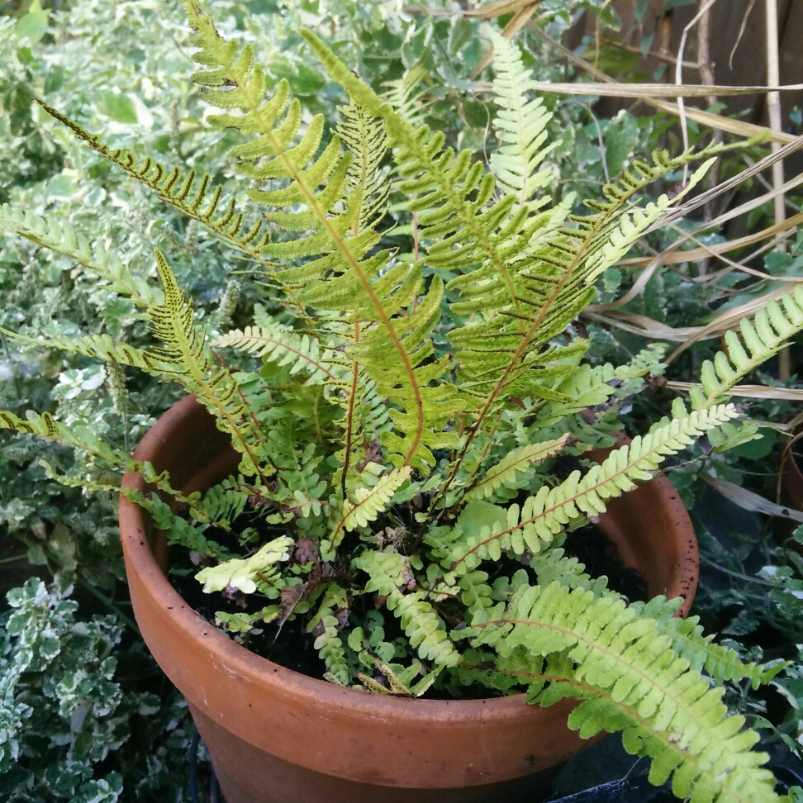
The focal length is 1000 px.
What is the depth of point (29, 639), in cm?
62.3
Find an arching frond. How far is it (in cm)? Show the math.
Position in the image: (569, 496)
Opposite edges: (443, 565), (735, 409)
Size in pixels = sqrt((735 - 443)^2 + (565 - 409)^2) = 331 px
Actual size: about 15.1 cm
Depth = focal length * actual size / size in pixels = 1000 * 15.1 / 331 = 45.6 cm
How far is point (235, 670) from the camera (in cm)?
44.4
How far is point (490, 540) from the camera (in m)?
0.47
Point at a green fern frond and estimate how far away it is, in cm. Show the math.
Position in the image: (334, 238)
Opposite edges: (188, 0), (439, 439)
Size in pixels = sqrt((439 - 188)^2 + (439 - 0)^2) = 506 px
Actual size: about 18.8 cm
Depth = focal length * actual size / size in pixels = 1000 * 18.8 / 506 = 37.2 cm
